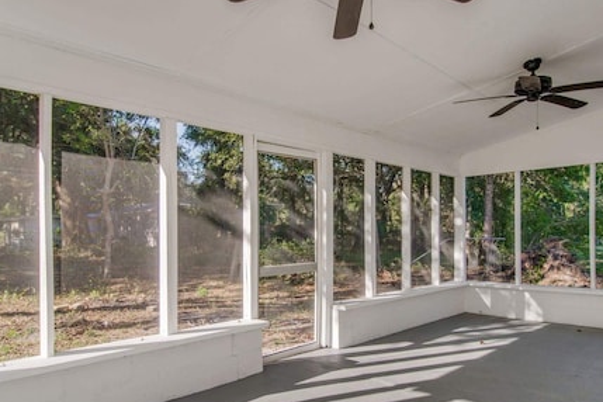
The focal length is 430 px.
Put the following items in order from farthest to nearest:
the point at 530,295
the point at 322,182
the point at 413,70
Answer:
the point at 530,295 > the point at 322,182 > the point at 413,70

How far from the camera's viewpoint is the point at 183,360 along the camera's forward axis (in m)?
3.52

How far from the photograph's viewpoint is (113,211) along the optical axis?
11.2 feet

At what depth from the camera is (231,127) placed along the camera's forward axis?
415 centimetres

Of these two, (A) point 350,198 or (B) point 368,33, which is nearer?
(B) point 368,33

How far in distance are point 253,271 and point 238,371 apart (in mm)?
944

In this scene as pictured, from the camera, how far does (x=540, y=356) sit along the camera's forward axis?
14.3 ft

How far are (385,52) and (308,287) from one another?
262 centimetres

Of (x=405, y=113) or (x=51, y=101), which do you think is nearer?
(x=51, y=101)

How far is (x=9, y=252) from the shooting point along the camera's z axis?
9.72 ft

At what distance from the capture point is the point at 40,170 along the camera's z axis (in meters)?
3.10

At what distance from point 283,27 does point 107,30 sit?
1.16 m

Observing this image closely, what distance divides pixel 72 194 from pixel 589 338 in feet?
19.0

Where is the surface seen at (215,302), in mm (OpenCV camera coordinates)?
(-790, 958, 4012)

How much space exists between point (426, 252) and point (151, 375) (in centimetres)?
443

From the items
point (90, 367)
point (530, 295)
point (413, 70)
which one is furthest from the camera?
point (530, 295)

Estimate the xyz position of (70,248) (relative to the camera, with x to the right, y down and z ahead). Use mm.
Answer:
(-1656, 349, 3195)

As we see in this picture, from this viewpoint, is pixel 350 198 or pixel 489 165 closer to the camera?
pixel 350 198

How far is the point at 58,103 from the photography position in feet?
10.5

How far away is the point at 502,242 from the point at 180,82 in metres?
5.37

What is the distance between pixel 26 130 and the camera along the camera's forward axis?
3.08 m

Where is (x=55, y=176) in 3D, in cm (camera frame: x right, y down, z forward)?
(-173, -16, 316)

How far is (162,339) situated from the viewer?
344 cm
